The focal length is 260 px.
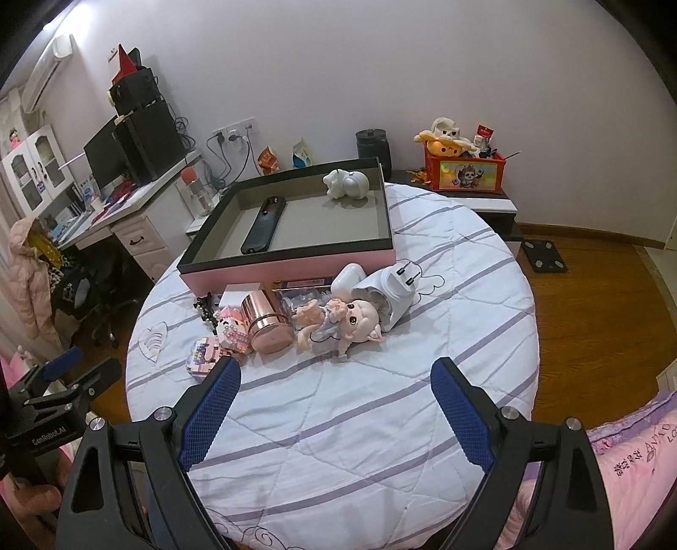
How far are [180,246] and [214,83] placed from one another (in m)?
0.821

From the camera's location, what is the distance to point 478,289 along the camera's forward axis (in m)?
0.256

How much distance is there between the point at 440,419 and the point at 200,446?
7.18 inches

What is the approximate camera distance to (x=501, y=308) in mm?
233

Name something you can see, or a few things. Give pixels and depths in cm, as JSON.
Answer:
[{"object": "white figurine", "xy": [347, 183], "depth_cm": 38.3}, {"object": "doll", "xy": [339, 324], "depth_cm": 23.0}, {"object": "rose-gold cylinder", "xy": [267, 324], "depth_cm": 24.0}, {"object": "white plug adapter", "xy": [392, 292], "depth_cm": 22.8}, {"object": "dark remote", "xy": [263, 224], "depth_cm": 39.4}, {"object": "pastel brick donut", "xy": [205, 353], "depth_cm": 24.4}]

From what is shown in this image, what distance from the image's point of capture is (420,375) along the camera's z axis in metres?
0.211

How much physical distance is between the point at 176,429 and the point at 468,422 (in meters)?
0.095

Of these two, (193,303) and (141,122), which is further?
(141,122)

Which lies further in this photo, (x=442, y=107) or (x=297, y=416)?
(x=442, y=107)

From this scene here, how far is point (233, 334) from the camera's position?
0.247 m

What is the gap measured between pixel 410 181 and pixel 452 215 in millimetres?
799

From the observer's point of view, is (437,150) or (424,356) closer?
(424,356)

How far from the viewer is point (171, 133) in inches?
36.90

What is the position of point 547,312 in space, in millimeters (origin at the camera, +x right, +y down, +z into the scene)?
(989, 105, 902)

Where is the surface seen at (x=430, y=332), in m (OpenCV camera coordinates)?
(0.093, 0.041, 0.237)

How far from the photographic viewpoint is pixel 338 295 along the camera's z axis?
26.1 cm

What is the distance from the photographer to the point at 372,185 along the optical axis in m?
0.427

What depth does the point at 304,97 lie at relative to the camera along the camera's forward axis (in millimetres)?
918
